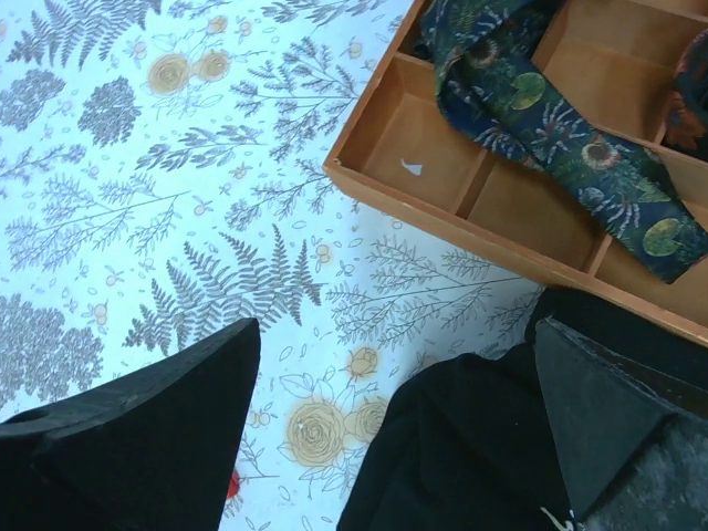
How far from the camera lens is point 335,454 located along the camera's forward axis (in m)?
0.312

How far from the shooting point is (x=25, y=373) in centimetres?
39.0

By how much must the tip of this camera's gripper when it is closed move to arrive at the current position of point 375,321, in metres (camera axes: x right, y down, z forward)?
(0.002, 0.019, 0.175)

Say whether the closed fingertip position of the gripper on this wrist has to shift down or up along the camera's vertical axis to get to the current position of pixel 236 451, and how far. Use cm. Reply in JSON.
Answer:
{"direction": "down", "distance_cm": 3.1}

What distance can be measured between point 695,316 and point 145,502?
29.8 cm

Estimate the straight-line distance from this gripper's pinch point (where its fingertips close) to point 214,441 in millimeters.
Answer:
61

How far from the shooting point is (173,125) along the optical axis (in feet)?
1.320

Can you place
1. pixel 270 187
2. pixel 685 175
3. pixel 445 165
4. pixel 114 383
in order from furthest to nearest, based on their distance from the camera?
pixel 270 187, pixel 445 165, pixel 685 175, pixel 114 383

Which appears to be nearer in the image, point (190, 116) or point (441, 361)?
point (441, 361)

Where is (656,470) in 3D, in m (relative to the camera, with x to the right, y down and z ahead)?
(0.050, 0.034, 0.074)

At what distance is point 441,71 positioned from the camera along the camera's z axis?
25.5 cm

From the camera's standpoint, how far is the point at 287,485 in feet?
1.041

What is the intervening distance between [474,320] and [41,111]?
411 millimetres

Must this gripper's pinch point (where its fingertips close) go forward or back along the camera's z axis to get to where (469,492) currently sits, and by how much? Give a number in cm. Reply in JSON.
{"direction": "forward", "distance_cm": 9.6}

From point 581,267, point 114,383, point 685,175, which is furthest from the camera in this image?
point 581,267

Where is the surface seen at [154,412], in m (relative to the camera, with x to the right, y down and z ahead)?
(-0.036, 0.027, 0.090)

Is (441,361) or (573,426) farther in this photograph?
(441,361)

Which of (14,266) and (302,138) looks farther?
(14,266)

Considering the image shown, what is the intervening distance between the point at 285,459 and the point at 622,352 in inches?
8.62

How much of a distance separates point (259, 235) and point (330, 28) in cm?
17.4

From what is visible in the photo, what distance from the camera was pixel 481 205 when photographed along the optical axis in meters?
0.317

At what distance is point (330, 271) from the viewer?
340mm

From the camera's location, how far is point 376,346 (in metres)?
0.320

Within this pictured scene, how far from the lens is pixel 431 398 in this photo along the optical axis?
0.269m

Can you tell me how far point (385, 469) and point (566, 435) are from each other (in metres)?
0.181

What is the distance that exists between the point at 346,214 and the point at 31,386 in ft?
0.904

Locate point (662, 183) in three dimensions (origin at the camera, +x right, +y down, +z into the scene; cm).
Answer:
(17.0, -4.6, 24.9)
